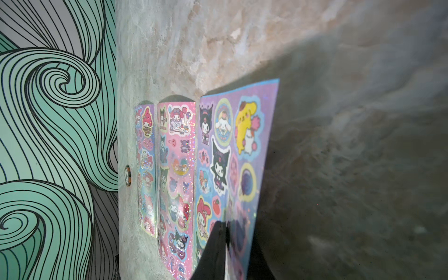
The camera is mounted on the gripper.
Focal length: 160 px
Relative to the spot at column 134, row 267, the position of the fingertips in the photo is higher.
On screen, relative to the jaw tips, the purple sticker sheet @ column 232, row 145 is higher.
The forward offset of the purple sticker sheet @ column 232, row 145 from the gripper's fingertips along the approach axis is 1.3 centimetres.
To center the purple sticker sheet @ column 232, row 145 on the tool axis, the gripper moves 0.2 centimetres right and 4.6 centimetres up.
